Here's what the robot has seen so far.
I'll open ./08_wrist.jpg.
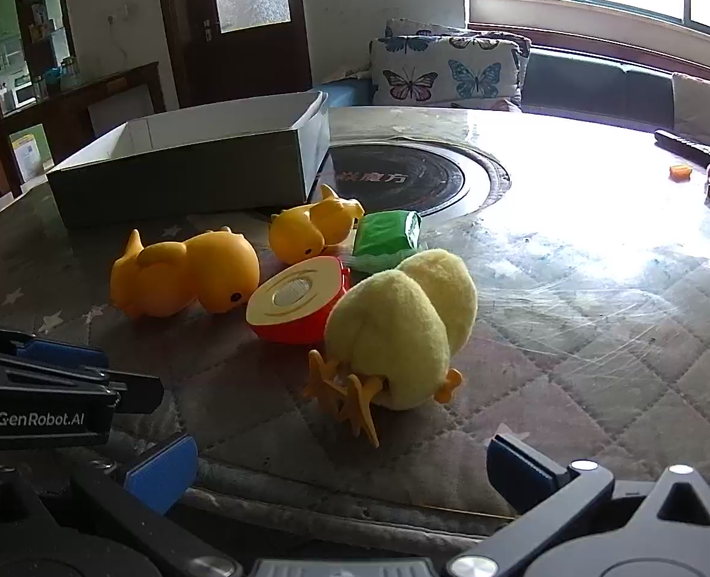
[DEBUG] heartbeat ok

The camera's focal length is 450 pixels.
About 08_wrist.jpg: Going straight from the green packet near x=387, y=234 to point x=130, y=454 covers 18.5 cm.
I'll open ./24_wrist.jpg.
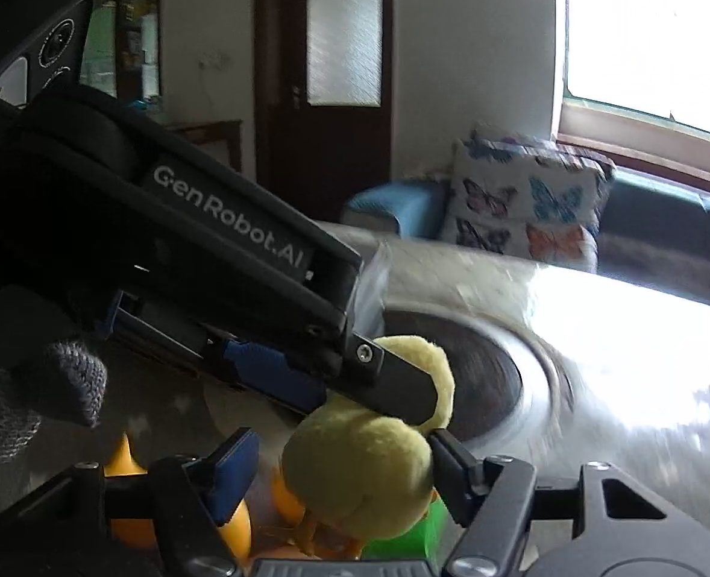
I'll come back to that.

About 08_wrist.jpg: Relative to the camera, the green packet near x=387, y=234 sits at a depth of 26.5 cm.
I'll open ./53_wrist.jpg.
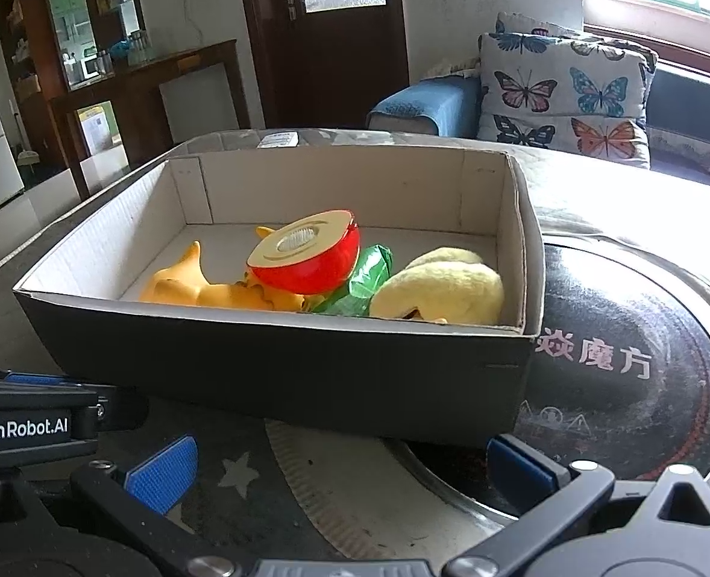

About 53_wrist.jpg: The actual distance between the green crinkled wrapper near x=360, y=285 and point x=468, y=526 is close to 12.4 cm.
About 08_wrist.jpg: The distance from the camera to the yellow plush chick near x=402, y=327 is 15.4 cm.
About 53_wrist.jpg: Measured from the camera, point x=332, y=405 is 18.9 cm away.
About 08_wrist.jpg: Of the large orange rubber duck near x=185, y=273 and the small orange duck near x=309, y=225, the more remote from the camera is the small orange duck.
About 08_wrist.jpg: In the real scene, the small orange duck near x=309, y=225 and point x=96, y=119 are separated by 303.3 cm, point to point.
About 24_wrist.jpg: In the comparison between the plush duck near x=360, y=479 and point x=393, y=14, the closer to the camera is the plush duck near x=360, y=479.
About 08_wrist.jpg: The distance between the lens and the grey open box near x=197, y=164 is 36.0 cm.
